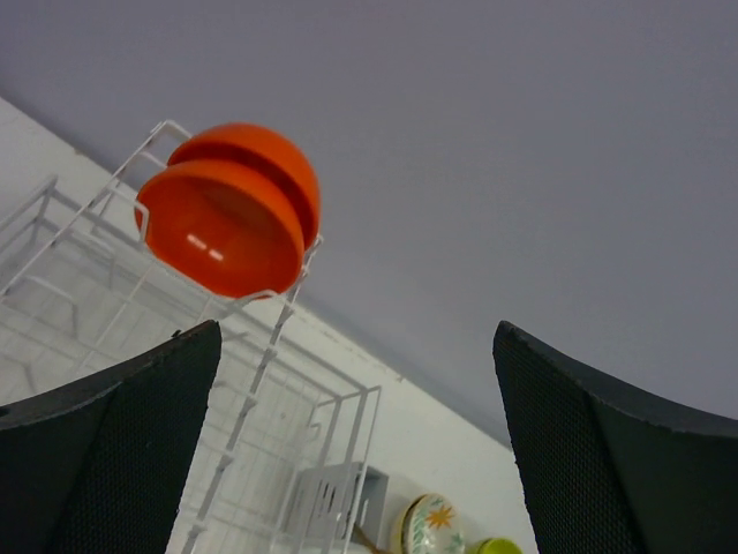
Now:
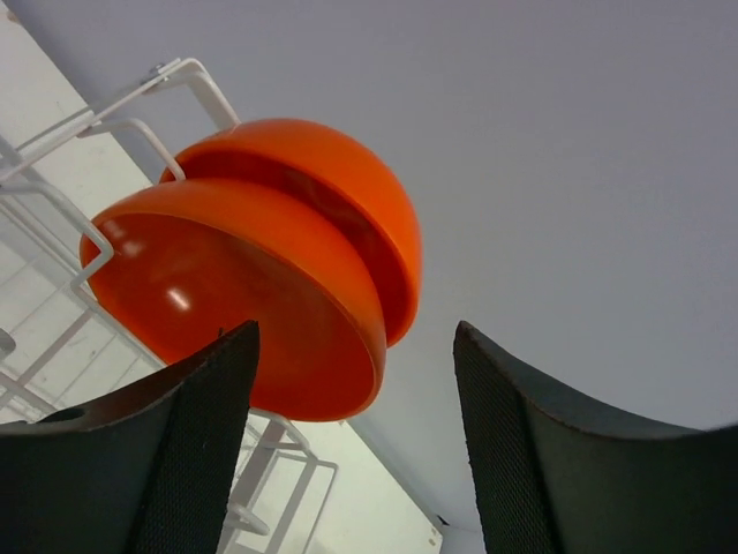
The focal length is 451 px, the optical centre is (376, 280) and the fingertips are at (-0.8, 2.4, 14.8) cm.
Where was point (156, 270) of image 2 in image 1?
[176, 226]
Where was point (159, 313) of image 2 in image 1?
[187, 252]
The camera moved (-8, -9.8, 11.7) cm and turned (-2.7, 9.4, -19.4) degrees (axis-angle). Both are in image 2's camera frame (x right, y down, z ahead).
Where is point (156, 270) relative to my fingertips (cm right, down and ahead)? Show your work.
Same point in image 1: (176, 226)
Lens distortion: small
With the camera's turn undone = (176, 226) rotated by (2.7, -9.4, 19.4) degrees = (116, 116)
Parallax in y = 116 - 270 = -154 px
Pixels from centre = 116 - 280 = -164 px
Depth = (focal length * move down - pixels from centre * move ahead) / parallax = (451 * (-9.8) - (-164) * 11.7) / (-154) = (-4419.8 - (-1918.8)) / (-154) = -2501 / (-154) = 16.2 cm
Right of the camera = (x - centre x) * depth / focal length = (156 - 376) * 16.2 / 451 = -7.9 cm
Down from the camera = (y - centre y) * depth / focal length = (270 - 280) * 16.2 / 451 = -0.4 cm
From the fingertips = (right, down, depth) - fingertips = (-7.9, -0.4, 16.2) - (-0.8, 2.4, 14.8) = (-7.1, -2.8, 1.4) cm
Would the fingertips close on that exact spot? no
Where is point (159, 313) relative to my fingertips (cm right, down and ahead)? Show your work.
Same point in image 1: (187, 252)
Lens distortion: small
With the camera's turn undone = (187, 252) rotated by (2.7, -9.4, 19.4) degrees = (119, 147)
Parallax in y = 147 - 313 = -166 px
Pixels from centre = 147 - 280 = -133 px
Depth = (focal length * move down - pixels from centre * move ahead) / parallax = (451 * (-9.8) - (-133) * 11.7) / (-166) = (-4419.8 - (-1556.1)) / (-166) = -2863.7 / (-166) = 17.3 cm
Right of the camera = (x - centre x) * depth / focal length = (159 - 376) * 17.3 / 451 = -8.3 cm
Down from the camera = (y - centre y) * depth / focal length = (313 - 280) * 17.3 / 451 = 1.3 cm
From the fingertips = (right, down, depth) - fingertips = (-8.3, 1.3, 17.3) - (-0.8, 2.4, 14.8) = (-7.5, -1.1, 2.5) cm
Would the fingertips close on that exact spot? no
